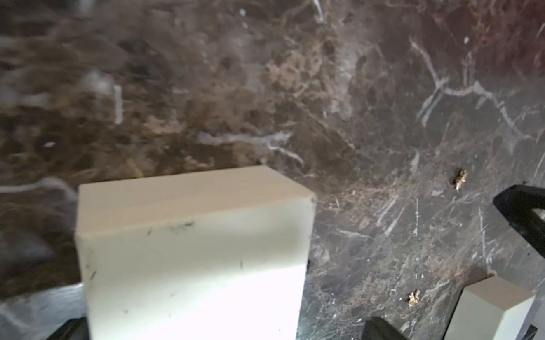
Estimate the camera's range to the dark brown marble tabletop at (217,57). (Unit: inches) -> 4.2
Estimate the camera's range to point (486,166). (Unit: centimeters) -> 27.8
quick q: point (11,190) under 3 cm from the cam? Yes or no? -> no
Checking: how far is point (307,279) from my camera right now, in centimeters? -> 18.0
